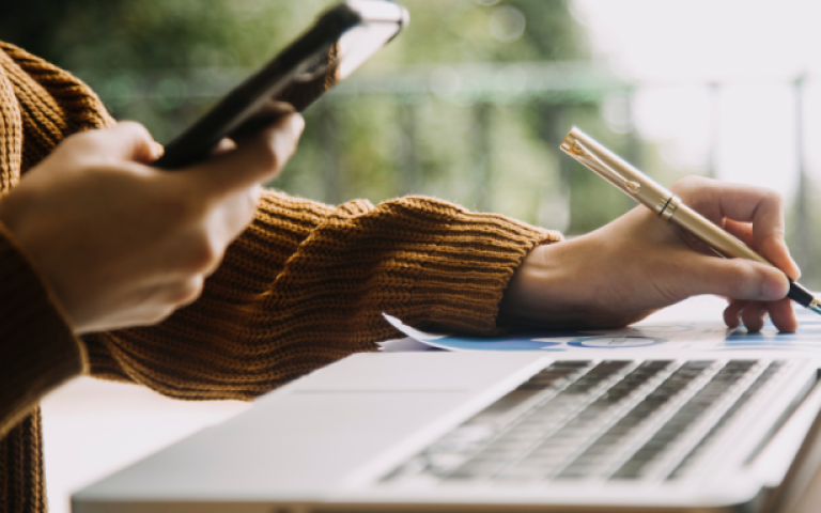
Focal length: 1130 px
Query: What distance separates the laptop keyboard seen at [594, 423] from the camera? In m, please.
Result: 0.484m
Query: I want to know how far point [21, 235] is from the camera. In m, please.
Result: 0.520m
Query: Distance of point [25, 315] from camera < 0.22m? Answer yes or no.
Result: no
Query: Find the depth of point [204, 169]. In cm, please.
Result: 52.2cm
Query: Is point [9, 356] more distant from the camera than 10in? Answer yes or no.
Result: yes
